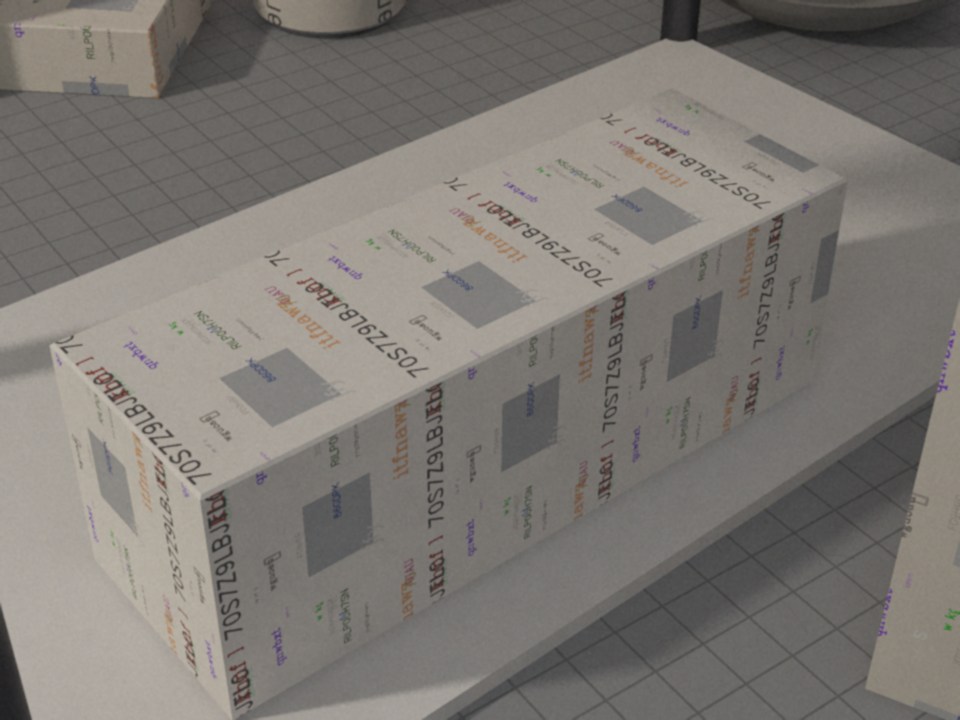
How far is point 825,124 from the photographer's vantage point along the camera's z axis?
22.54 inches

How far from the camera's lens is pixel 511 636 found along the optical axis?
0.371 m

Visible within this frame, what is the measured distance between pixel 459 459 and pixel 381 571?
32 mm

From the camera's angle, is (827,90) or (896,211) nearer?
(896,211)

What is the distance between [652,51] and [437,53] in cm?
8.8

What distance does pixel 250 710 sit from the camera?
0.352 m

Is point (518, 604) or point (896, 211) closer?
point (518, 604)

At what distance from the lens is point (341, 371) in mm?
339

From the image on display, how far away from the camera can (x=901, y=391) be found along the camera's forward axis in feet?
1.465

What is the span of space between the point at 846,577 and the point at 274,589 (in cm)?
15.2

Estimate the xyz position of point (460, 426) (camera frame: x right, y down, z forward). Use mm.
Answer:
(-4, 15, 350)

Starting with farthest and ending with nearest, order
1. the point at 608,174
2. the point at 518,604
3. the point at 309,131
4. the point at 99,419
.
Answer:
the point at 309,131, the point at 608,174, the point at 518,604, the point at 99,419

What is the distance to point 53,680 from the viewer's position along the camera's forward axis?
1.178 ft

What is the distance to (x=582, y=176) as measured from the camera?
1.332 ft

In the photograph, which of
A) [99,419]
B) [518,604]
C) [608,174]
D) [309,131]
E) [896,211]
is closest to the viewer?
[99,419]

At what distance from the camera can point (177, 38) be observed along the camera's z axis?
0.618m

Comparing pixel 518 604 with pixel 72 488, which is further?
pixel 72 488

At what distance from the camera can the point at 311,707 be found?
0.353m

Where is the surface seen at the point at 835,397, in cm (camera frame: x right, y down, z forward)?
(10.4, 1.1, 44.4)

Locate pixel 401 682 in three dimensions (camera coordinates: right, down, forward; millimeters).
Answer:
(-19, 76, 359)

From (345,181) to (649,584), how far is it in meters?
0.210

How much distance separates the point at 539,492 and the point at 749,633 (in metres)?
0.063

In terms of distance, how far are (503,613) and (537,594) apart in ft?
0.035
